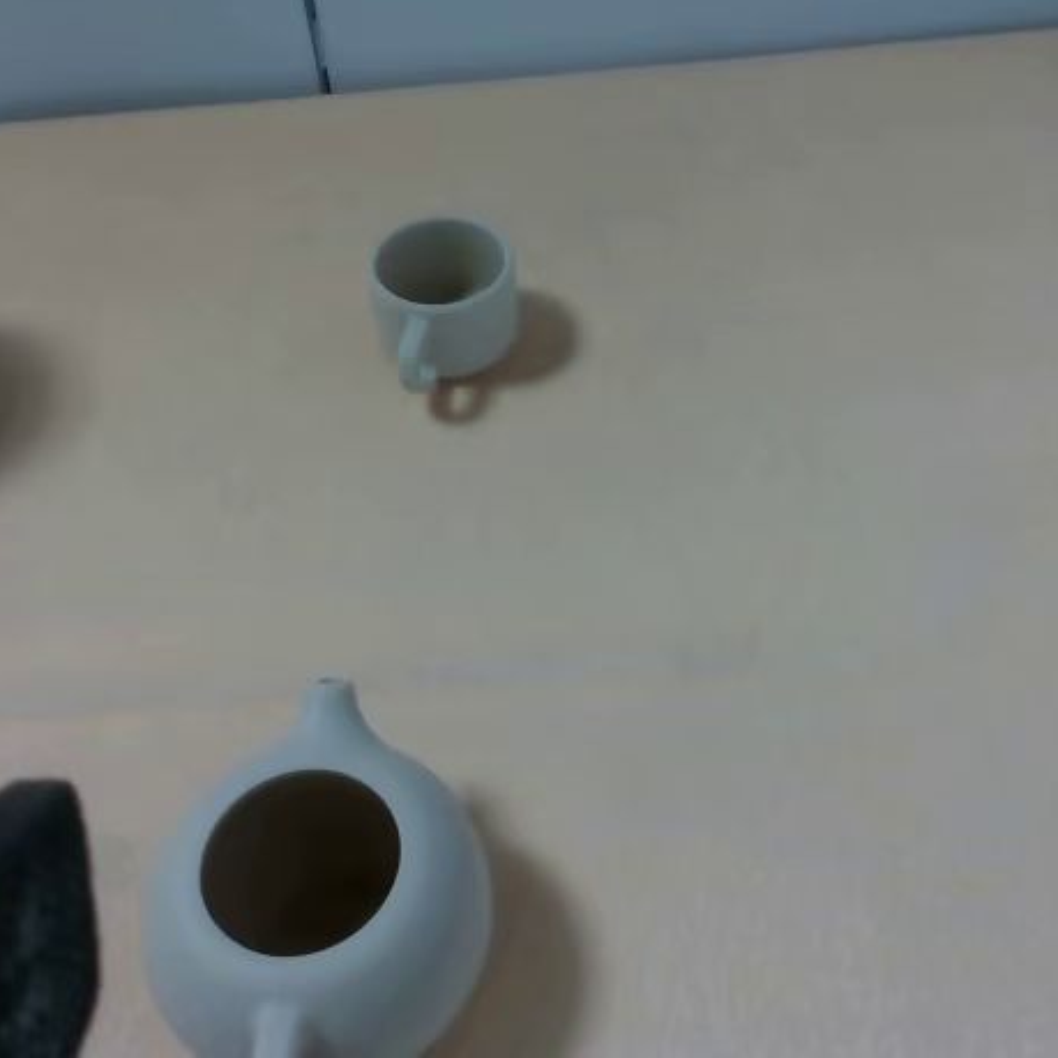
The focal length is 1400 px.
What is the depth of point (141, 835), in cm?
41.6
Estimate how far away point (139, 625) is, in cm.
46.5
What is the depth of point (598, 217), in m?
0.603
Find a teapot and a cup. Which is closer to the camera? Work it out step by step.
Teapot: at (319, 890), depth ≈ 38.6 cm
Cup: at (441, 275), depth ≈ 55.3 cm
Depths: 38.6 < 55.3
Closer: teapot
